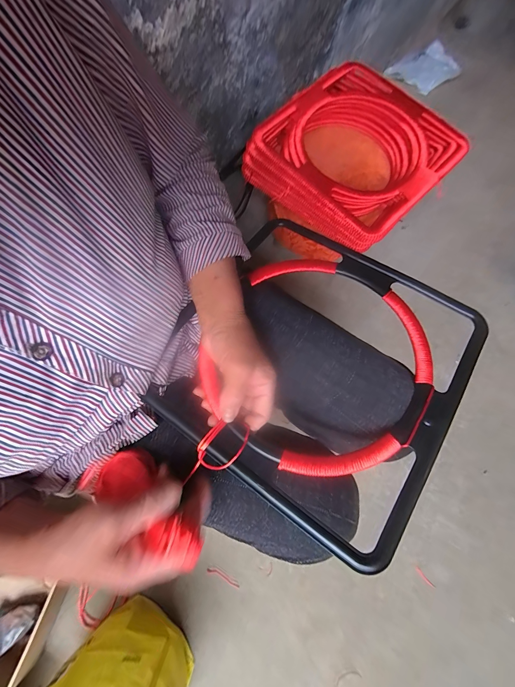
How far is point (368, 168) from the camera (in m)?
0.56
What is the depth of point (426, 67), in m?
1.09
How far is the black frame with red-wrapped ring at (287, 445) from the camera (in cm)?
33.5
